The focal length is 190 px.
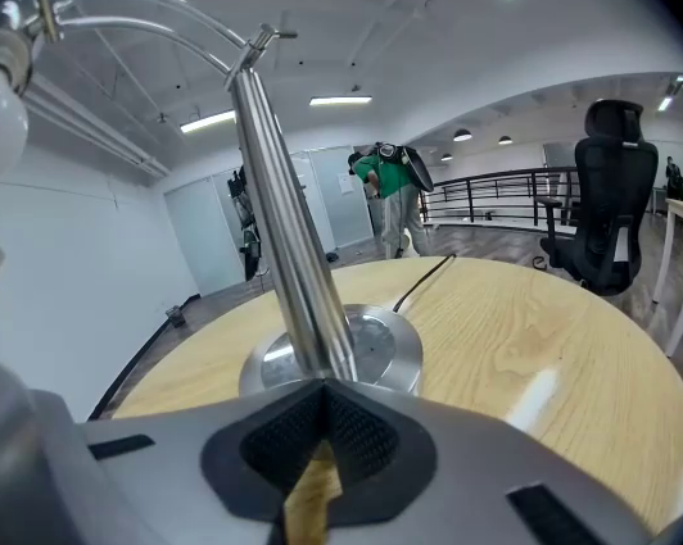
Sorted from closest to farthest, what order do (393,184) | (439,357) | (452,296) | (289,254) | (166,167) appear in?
(289,254)
(439,357)
(452,296)
(393,184)
(166,167)

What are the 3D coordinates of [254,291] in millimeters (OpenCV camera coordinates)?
(-1462, 318, 3058)

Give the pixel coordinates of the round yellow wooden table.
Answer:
(552, 348)

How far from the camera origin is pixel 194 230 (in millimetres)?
3461

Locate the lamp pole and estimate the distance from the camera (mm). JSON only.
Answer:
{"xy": [284, 194], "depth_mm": 107}

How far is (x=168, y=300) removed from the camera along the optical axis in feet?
8.956

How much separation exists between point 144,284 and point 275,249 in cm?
375.4

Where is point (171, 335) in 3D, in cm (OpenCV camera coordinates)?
(-249.0, 90.5, 213.8)

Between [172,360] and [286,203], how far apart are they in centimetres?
28.5

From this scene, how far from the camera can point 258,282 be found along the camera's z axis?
11.582ft

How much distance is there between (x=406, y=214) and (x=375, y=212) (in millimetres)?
3647

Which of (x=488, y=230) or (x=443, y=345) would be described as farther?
(x=488, y=230)

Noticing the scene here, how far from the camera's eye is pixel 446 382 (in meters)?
0.124

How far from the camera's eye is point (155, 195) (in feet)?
9.360

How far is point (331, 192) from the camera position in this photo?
4.365 metres

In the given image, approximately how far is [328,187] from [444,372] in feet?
15.314

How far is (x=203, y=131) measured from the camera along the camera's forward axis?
3.072 meters

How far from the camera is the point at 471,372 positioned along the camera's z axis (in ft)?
0.406

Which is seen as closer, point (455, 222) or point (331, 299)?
point (331, 299)
